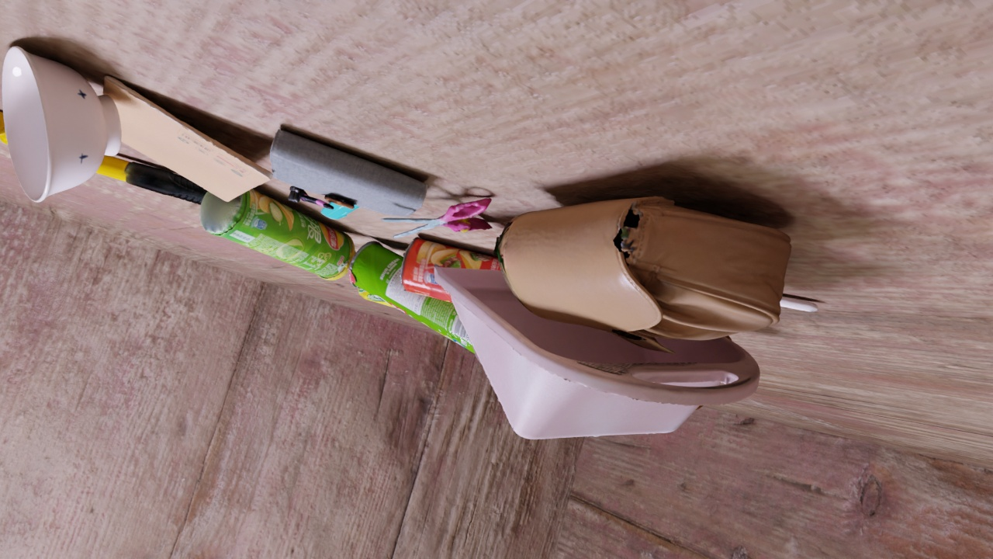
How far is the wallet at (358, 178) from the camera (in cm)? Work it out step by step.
Edges: (270, 151), (422, 204)
True span across the view: about 14.2 cm
Span in the image = sqrt((422 - 270)^2 + (204 - 151)^2) = 161 px
Focal length: about 710 px
Depth = focal length * true span / span in the image = 710 * 14.2 / 161 = 62.6 cm
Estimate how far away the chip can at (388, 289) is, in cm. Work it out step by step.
Edges: (349, 275), (473, 349)
True span across the view: about 19.2 cm
Span in the image = sqrt((473 - 349)^2 + (349 - 275)^2) = 144 px
Depth = focal length * true span / span in the image = 710 * 19.2 / 144 = 94.7 cm
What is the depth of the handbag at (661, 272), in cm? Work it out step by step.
Edges: (497, 238), (779, 315)
True span across the view: about 21.0 cm
Span in the image = sqrt((779 - 497)^2 + (315 - 238)^2) = 292 px
Depth = focal length * true span / span in the image = 710 * 21.0 / 292 = 51.1 cm
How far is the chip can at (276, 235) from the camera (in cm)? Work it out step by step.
Edges: (202, 199), (352, 259)
True span across the view: about 20.6 cm
Span in the image = sqrt((352 - 202)^2 + (259 - 199)^2) = 162 px
Depth = focal length * true span / span in the image = 710 * 20.6 / 162 = 90.3 cm
